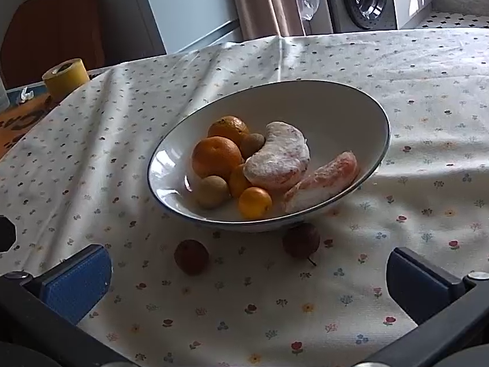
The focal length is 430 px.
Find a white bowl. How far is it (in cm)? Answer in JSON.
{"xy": [373, 117], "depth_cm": 35.7}
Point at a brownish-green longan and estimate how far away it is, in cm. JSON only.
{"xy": [212, 191], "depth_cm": 34.5}
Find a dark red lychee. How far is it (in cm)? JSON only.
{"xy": [191, 256], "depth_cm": 30.4}
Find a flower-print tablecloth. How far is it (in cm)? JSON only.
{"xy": [465, 123], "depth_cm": 36.8}
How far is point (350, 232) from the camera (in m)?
0.301
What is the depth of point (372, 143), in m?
0.338
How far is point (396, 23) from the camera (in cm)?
223.2
